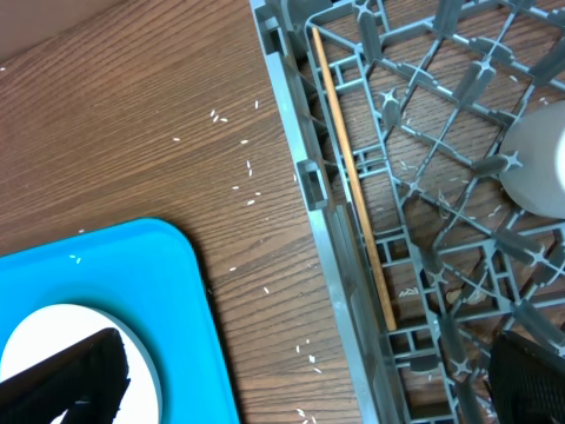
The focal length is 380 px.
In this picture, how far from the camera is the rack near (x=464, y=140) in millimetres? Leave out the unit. 287
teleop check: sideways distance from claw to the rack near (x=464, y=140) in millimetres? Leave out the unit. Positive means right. +118
